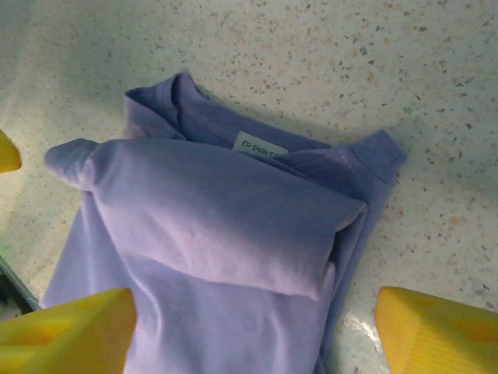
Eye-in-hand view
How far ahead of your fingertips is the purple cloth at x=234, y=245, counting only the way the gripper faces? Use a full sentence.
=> The remaining forward travel before the fingers are even with the purple cloth at x=234, y=245 is 1.7 inches.
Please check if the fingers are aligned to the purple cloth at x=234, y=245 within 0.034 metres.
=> Yes
